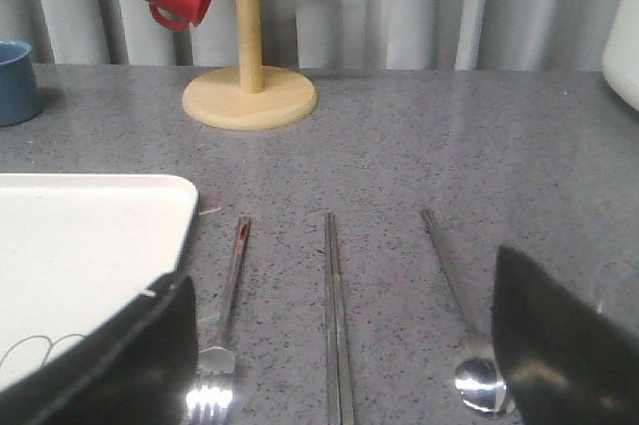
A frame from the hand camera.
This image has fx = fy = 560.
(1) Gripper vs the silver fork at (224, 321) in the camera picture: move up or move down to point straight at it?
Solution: Down
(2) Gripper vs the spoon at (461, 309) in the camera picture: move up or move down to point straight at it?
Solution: Down
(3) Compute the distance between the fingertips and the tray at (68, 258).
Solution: About 0.343 m
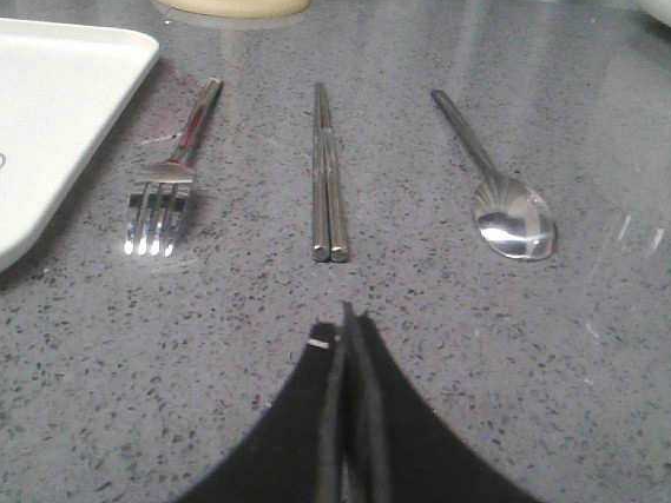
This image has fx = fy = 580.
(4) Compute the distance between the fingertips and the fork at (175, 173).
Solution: About 0.160 m
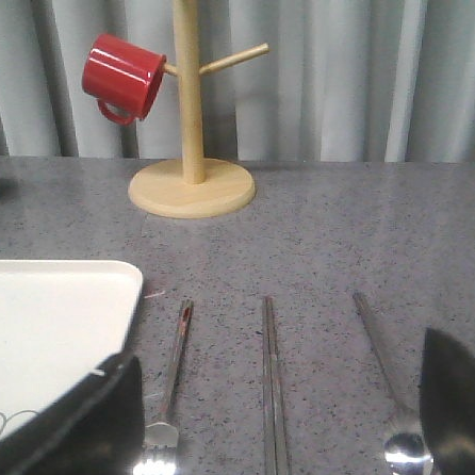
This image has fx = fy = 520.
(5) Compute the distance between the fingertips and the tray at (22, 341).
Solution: About 0.342 m
